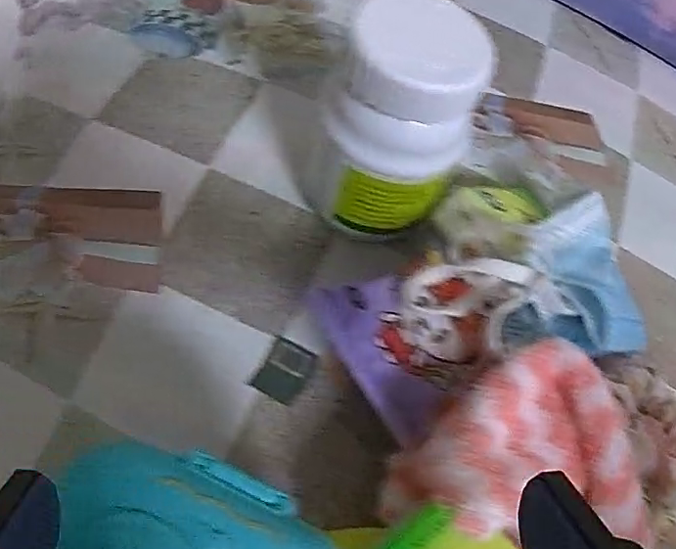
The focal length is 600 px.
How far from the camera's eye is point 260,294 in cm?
25.1

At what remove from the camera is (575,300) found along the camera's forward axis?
0.205 meters

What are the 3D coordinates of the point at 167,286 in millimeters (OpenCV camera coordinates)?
(-72, 5, 246)

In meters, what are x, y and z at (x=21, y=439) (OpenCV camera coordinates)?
(-0.126, 0.065, 0.209)

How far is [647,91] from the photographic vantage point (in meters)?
0.349

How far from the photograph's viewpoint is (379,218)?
24.3 centimetres

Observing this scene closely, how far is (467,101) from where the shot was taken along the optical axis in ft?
0.620

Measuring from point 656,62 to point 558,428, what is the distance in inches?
12.44

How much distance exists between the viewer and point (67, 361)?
22.6cm

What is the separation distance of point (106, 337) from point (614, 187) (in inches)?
10.66

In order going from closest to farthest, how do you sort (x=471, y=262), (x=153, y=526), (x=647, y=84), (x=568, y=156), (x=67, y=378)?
1. (x=153, y=526)
2. (x=471, y=262)
3. (x=67, y=378)
4. (x=568, y=156)
5. (x=647, y=84)

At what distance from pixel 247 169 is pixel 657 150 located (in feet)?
0.806

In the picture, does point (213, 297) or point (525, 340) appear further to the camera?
point (213, 297)

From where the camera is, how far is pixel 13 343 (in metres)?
0.225

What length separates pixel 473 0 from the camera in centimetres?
35.8

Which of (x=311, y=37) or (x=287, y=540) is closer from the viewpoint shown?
(x=287, y=540)

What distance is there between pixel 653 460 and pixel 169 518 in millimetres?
194

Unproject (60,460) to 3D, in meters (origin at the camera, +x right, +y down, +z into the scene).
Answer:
(-0.108, 0.072, 0.209)

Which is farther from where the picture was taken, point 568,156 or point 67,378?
point 568,156

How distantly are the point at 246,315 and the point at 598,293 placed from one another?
0.459ft

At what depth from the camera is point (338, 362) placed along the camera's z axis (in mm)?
243

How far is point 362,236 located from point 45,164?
156 mm

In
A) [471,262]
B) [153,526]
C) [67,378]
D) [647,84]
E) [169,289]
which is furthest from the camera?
[647,84]
